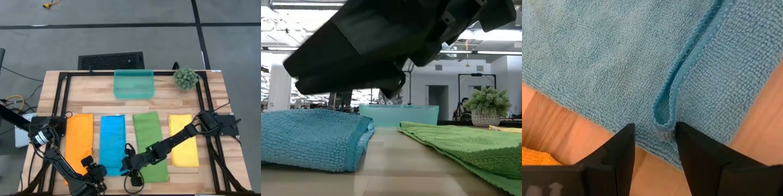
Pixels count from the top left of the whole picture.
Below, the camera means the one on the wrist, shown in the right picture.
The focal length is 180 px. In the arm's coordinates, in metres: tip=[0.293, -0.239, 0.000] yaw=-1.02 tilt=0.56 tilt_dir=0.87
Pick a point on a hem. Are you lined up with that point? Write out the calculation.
Hem: at (673, 98)
Spot straight below the gripper: (654, 130)
Error right in the image ≈ 0.013 m
Error up in the image ≈ 0.020 m
Image right, in the arm's axes = (cos(yaw), sin(yaw)) = (cos(-1.02), sin(-1.02)) = (0.523, -0.852)
Image up, in the arm's axes = (-sin(yaw), cos(yaw)) = (0.852, 0.523)
Move = error right × image right + error up × image up = 0.013 × (0.523, -0.852) + 0.020 × (0.852, 0.523) = (0.024, -0.001) m
New position = tip + move = (0.293, -0.239) + (0.024, -0.001) = (0.317, -0.240) m
Distance to move = √(0.024² + (-0.001)²) = 0.024 m
Lined up (within 0.02 m)? 0.024 ≥ 0.02, so no
